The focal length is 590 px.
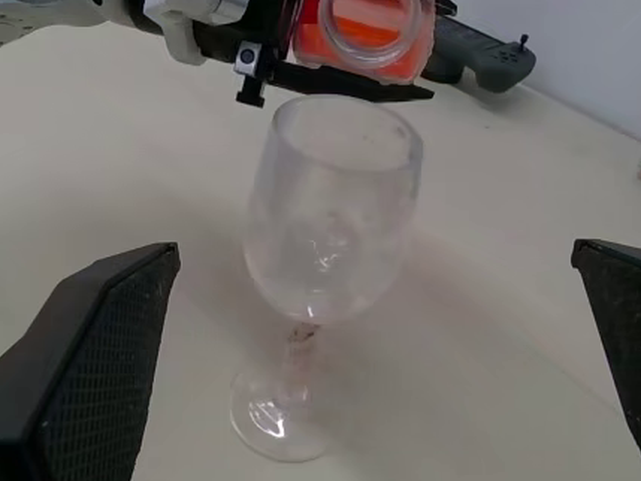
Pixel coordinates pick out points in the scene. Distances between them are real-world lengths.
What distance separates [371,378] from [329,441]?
0.049 metres

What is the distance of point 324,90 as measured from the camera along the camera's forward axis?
258mm

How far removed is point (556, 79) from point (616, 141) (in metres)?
0.106

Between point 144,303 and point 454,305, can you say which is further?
point 454,305

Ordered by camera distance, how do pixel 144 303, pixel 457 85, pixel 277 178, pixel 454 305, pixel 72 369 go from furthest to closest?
pixel 457 85 > pixel 454 305 > pixel 277 178 > pixel 144 303 > pixel 72 369

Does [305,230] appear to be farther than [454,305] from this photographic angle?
No

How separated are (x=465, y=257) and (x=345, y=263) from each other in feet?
0.782

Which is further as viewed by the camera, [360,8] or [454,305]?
[454,305]

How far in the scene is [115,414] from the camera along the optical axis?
0.076 meters

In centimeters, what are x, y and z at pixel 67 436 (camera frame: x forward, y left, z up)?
(6.4, 2.7, -2.1)

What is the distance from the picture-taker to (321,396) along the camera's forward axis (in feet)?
1.065

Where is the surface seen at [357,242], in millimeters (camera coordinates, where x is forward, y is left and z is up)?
(218, -14, -1)

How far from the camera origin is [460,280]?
0.420m

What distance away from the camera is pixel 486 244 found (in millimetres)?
458

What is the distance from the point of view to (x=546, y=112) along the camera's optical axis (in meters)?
0.671

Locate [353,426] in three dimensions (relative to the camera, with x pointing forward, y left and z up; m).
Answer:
(0.315, -0.017, -0.098)

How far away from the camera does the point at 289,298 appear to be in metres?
0.236

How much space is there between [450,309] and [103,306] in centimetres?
34.3

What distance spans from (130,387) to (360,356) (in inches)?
10.99

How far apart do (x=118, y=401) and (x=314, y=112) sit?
0.160 m

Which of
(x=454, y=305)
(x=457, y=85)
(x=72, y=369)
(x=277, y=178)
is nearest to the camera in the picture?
(x=72, y=369)

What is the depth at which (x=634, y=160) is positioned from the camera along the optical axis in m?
0.619

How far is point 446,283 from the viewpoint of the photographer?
0.414 metres
